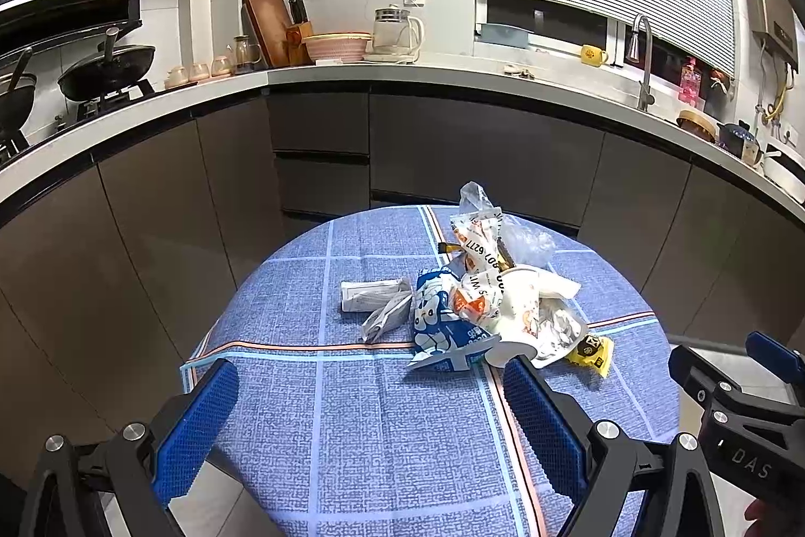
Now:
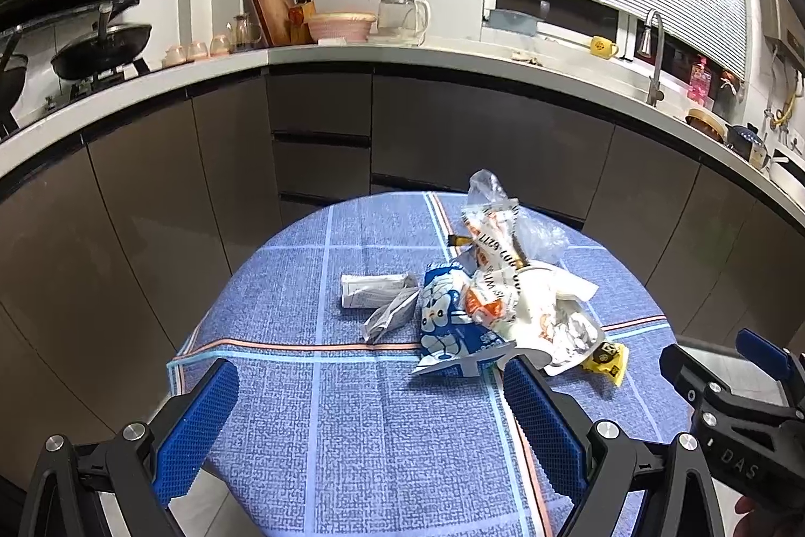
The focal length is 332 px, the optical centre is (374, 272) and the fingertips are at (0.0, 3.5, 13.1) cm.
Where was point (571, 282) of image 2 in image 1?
[555, 282]
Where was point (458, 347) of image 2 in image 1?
[448, 343]
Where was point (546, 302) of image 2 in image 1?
[529, 299]
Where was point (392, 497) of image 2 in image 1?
[389, 480]
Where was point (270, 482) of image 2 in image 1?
[277, 467]
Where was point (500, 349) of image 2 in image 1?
[486, 342]
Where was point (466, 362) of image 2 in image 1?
[456, 356]
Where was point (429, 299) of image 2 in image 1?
[421, 300]
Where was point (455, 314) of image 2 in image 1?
[444, 312]
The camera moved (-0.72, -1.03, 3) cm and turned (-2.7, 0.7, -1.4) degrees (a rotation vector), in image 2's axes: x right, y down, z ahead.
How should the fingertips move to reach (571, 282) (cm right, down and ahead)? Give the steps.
Match in image 1: (555, 282)
Lens distortion: too large to triangulate
Depth by eye ≈ 28.7 cm
Right of the camera ≈ 19.6 cm
Down from the camera ≈ 1.0 cm
From the fingertips = (right, down, depth) - fingertips = (19.6, 1.0, 28.7) - (0.0, 3.5, 13.1) = (19.6, -2.5, 15.6) cm
Between the fingers? no
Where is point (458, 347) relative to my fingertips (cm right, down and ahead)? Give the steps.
Match in image 1: (448, 343)
Lens distortion: small
Corrected for the turn = (448, 343) rotated by (2.7, -0.7, 1.4) degrees = (442, 328)
Parallax in y = 328 - 347 = -19 px
Pixels from centre = 328 - 272 = 56 px
Depth = (focal length * move down - pixels from centre * move ahead) / parallax = (332 * (-1.03) - 56 * 3) / (-19) = (-341.96 - 168) / (-19) = -509.96 / (-19) = 26.8 cm
Right of the camera ≈ 7.1 cm
Down from the camera ≈ 6.3 cm
From the fingertips = (right, down, depth) - fingertips = (7.1, 6.3, 26.8) - (0.0, 3.5, 13.1) = (7.1, 2.8, 13.7) cm
Between the fingers? no
